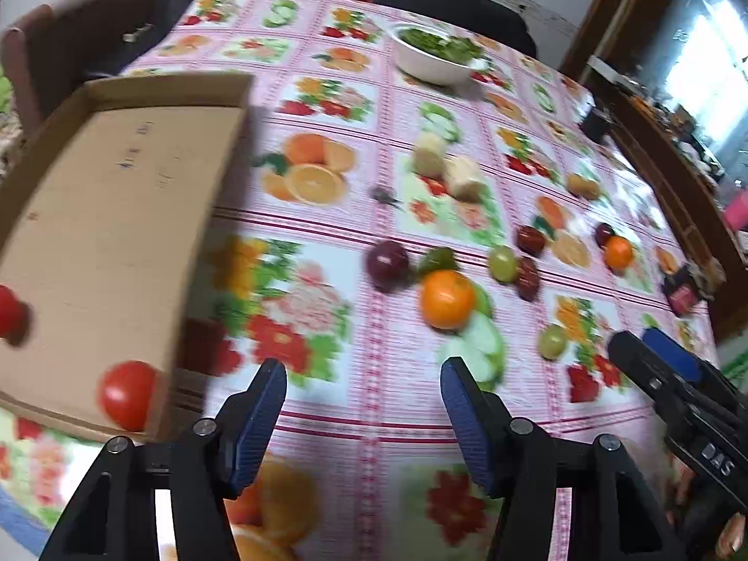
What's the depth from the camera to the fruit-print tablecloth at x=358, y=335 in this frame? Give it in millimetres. 175mm
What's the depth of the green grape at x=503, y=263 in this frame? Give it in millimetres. 207mm
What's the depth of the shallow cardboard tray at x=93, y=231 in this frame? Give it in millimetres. 159mm
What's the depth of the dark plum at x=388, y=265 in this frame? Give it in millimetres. 180mm
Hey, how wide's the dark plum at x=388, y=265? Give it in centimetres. 2.7cm
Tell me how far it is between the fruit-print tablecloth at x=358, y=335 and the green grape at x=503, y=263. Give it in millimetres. 113mm
